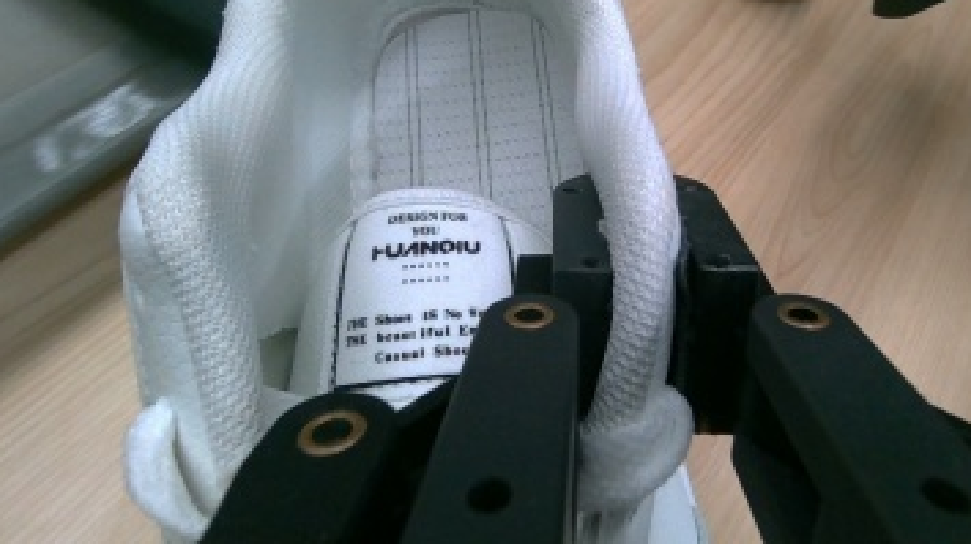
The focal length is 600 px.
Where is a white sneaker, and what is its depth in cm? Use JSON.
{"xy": [422, 86], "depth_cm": 17.6}
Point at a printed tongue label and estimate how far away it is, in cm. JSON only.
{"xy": [425, 277], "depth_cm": 11.6}
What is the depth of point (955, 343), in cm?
30.9
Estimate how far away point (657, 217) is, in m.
0.086
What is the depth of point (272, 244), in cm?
11.4
